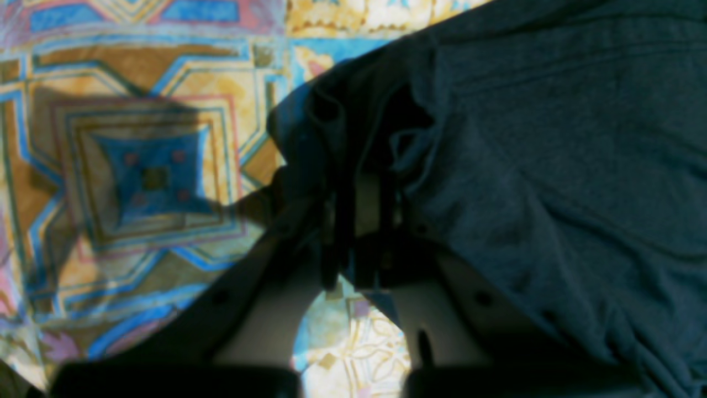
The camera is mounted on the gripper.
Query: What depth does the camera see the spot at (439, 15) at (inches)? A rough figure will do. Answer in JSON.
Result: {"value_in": 5}
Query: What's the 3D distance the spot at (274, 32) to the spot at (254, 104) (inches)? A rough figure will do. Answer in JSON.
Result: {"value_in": 1}
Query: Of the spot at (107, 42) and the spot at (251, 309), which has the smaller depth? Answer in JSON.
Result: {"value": "spot at (251, 309)"}
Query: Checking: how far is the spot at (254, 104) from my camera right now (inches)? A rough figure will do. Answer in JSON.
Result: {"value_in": 4}
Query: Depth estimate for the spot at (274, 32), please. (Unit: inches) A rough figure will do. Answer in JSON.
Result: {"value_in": 4}
